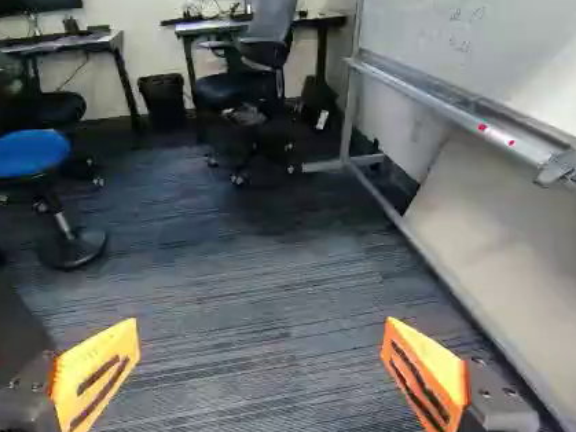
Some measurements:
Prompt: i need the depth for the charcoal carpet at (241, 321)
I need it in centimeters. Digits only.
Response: 123.0

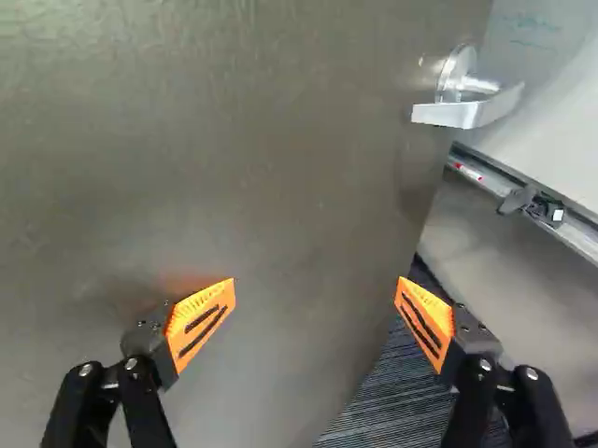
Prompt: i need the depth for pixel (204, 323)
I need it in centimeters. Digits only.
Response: 15.0

